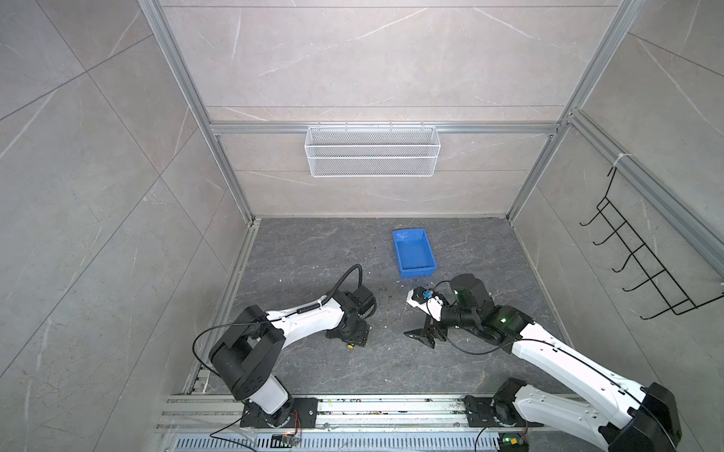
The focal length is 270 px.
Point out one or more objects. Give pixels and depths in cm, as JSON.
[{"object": "white wire mesh basket", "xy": [412, 153], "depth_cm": 90.5}, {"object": "aluminium base rail", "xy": [320, 421], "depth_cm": 73.7}]
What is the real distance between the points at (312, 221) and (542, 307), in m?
0.95
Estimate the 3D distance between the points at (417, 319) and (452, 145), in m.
0.64
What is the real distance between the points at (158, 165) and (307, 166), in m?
0.41
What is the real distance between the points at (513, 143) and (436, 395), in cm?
89.4
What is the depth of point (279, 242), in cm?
114.9
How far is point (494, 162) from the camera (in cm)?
106.9
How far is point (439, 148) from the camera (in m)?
0.88
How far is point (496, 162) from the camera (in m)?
1.07
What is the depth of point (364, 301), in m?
0.73
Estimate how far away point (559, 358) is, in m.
0.48
